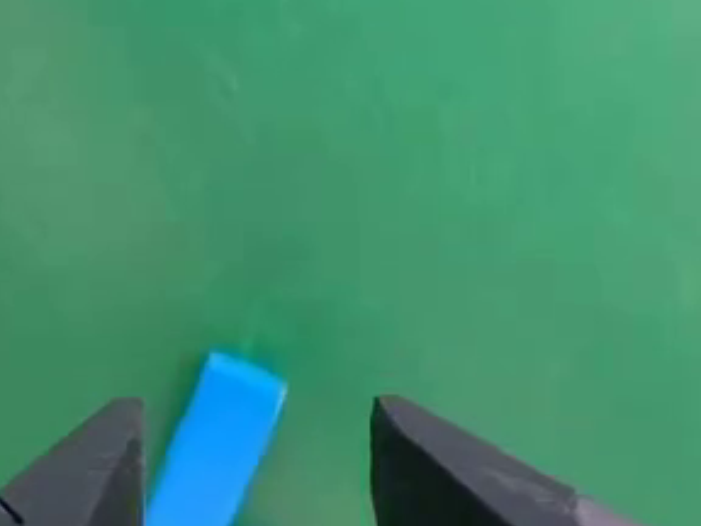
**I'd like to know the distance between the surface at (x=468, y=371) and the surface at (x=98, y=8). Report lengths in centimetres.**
approximately 15.3 cm

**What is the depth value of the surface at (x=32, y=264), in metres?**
approximately 0.224 m

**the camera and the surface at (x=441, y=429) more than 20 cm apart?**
no

